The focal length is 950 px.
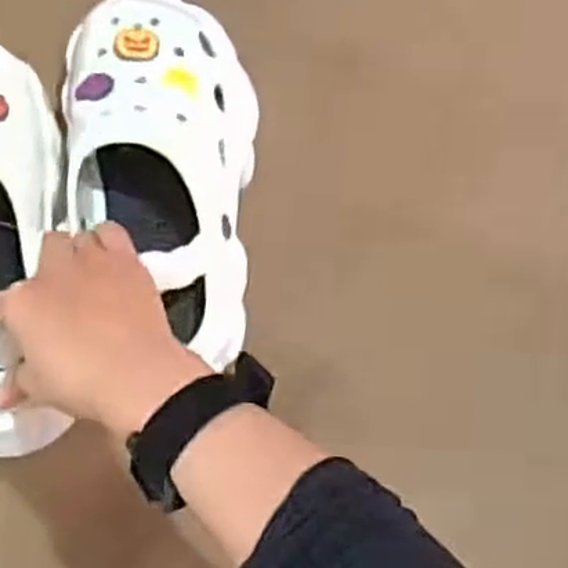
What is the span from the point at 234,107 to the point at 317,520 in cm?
33.6

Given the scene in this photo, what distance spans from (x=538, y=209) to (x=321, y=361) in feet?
0.585

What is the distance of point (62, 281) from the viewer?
1.546ft

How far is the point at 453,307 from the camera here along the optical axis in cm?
65.3

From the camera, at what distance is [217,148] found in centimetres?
59.0

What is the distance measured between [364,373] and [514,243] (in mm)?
134

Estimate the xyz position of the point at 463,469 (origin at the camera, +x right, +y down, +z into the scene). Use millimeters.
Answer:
(118, 122, 625)

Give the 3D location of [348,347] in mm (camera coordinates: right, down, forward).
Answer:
(44, 44, 653)

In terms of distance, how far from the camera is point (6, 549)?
0.585 m

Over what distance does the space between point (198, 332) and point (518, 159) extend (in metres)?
0.266

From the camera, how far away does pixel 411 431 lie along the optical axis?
63.9cm

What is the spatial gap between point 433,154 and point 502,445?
210 millimetres

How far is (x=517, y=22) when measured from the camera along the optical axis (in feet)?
2.247

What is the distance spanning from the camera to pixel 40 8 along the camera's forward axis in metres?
0.732

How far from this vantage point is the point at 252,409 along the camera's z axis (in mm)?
405

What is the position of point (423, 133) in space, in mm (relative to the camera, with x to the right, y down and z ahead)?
(99, -106, 690)

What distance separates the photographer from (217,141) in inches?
23.30
